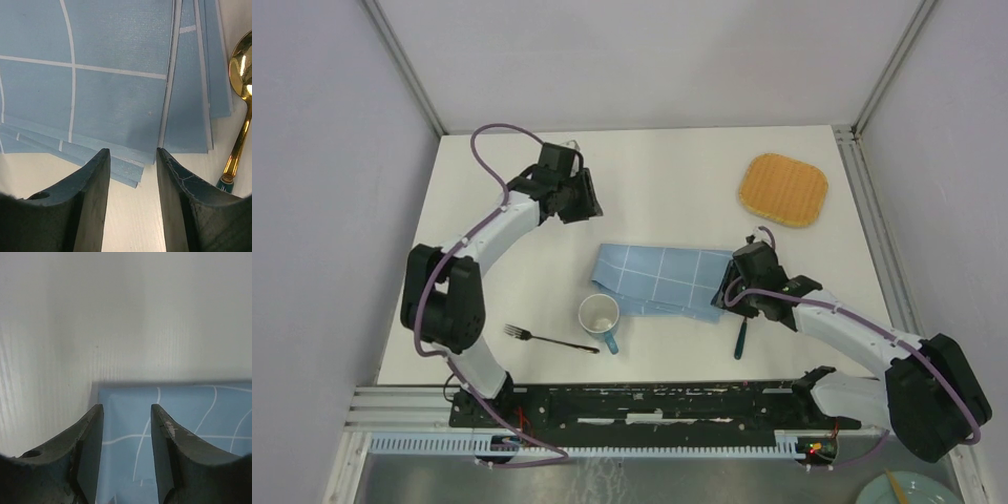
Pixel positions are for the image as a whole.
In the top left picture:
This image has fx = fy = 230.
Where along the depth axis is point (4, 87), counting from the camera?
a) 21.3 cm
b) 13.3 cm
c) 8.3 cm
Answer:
a
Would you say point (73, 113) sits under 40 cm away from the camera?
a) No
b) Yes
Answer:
b
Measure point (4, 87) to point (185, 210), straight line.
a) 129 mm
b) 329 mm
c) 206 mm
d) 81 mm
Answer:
c
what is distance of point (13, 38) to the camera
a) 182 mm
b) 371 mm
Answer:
a
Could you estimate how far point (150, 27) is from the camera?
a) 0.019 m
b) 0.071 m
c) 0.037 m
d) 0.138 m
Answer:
d
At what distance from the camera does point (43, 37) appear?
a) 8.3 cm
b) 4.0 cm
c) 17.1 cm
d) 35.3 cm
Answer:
c
